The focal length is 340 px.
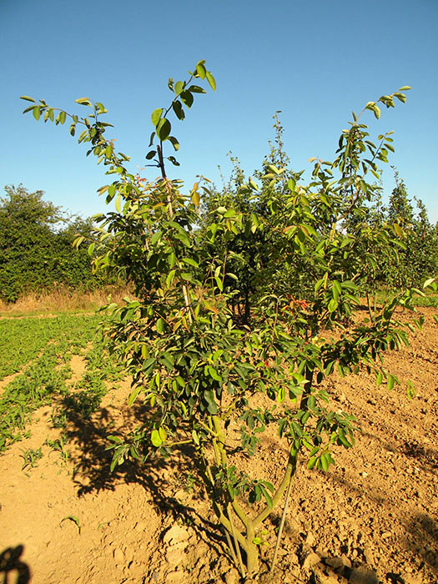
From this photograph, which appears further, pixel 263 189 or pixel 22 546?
pixel 263 189

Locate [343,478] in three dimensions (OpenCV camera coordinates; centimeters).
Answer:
(115, 172, 315)

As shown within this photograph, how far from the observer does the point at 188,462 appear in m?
3.51

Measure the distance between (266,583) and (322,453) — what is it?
1.10 m

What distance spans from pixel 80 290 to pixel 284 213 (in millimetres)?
11908

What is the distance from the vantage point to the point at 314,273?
6.79 ft

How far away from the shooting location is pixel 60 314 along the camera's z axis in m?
10.7

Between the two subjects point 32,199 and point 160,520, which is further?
point 32,199

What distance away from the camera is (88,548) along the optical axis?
8.61ft

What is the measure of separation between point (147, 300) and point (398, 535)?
254 centimetres

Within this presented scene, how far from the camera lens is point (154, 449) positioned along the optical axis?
1889mm

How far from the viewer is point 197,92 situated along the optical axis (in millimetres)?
1217

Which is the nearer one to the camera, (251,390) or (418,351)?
(251,390)

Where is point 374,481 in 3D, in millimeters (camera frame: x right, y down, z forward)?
(1407, 1721, 3094)

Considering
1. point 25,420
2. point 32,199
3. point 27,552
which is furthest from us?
point 32,199

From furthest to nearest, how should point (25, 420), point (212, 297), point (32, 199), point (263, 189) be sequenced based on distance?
1. point (32, 199)
2. point (263, 189)
3. point (25, 420)
4. point (212, 297)

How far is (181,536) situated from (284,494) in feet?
3.18

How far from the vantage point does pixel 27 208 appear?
1827 cm

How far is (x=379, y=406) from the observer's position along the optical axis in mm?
4453

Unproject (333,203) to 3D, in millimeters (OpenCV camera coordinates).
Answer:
(653, -508, 1950)

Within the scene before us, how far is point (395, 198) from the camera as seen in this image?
9961 millimetres

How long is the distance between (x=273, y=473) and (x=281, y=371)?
7.05 ft

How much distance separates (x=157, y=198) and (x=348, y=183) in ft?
3.41
